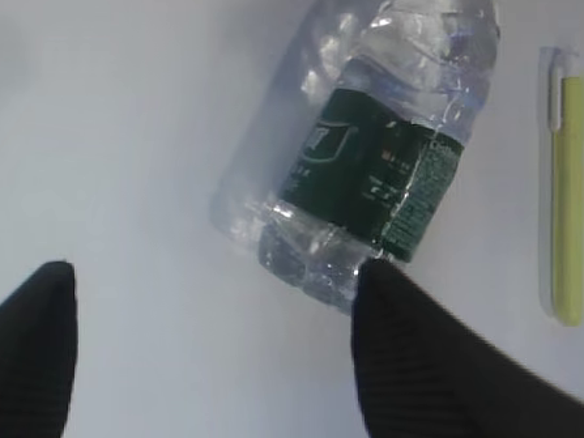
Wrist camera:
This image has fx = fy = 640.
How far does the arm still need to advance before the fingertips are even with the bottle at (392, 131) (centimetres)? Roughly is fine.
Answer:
Roughly 13 cm ahead of the tips.
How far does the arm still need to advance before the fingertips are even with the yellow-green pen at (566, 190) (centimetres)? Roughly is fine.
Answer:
Roughly 18 cm ahead of the tips.
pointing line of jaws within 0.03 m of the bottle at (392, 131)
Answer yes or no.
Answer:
No.
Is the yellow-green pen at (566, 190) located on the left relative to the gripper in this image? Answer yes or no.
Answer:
No.
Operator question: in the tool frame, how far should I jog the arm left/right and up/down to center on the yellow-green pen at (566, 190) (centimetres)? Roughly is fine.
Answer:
Move 17 cm to the right and 6 cm down.
